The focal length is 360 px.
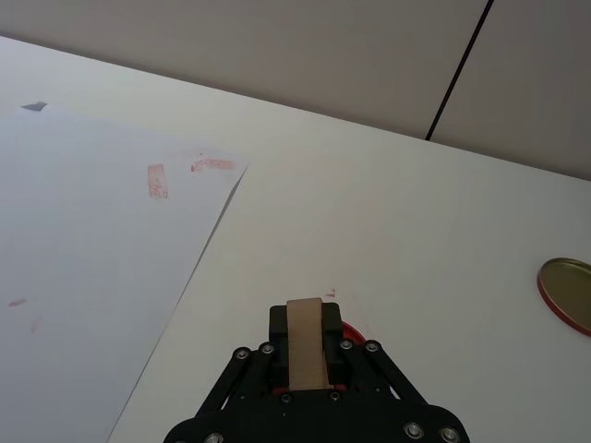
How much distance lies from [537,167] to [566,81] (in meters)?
0.097

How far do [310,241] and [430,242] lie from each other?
0.099 meters

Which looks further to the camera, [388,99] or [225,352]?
[388,99]

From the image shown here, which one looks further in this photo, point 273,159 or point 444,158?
point 444,158

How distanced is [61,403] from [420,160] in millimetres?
340

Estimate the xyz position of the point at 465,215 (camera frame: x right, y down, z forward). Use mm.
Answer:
(149, -5, 319)

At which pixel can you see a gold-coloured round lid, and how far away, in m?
[567, 293], 0.269 m

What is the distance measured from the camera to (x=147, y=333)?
0.206 metres

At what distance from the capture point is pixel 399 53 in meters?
0.365

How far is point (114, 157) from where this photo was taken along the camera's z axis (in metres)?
0.295

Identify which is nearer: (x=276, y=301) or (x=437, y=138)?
(x=276, y=301)

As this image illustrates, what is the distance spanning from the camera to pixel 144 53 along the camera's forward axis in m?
0.411

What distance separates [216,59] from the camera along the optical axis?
0.401m

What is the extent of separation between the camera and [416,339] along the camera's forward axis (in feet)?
0.753

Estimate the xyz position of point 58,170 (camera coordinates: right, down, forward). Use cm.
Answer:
(-18.4, -3.9, 27.7)

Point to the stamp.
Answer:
(307, 342)

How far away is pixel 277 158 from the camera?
328 millimetres

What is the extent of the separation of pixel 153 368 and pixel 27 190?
0.170 meters

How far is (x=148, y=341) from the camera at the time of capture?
0.203 meters
